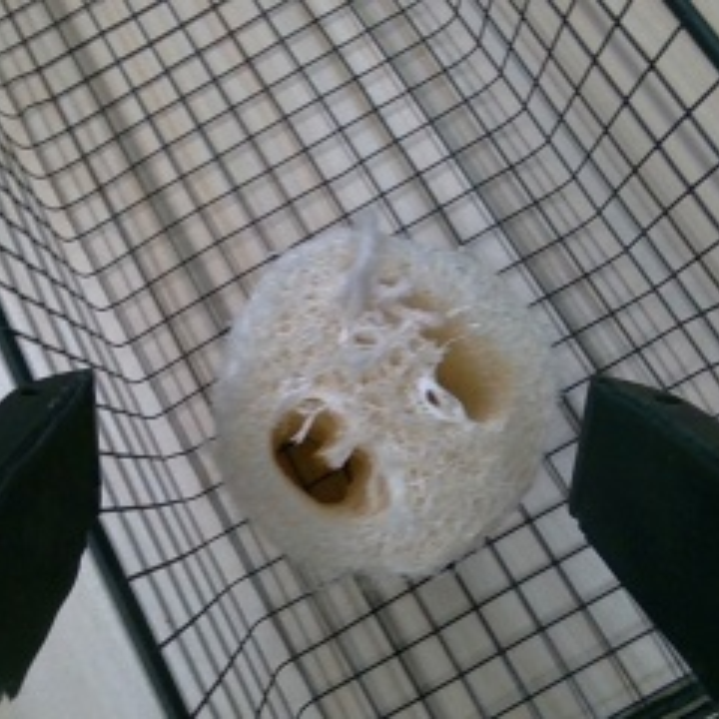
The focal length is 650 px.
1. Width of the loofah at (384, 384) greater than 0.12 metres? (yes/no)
No.
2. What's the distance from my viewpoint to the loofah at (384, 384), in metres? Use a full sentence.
From the viewpoint of this photo, the loofah at (384, 384) is 0.113 metres away.
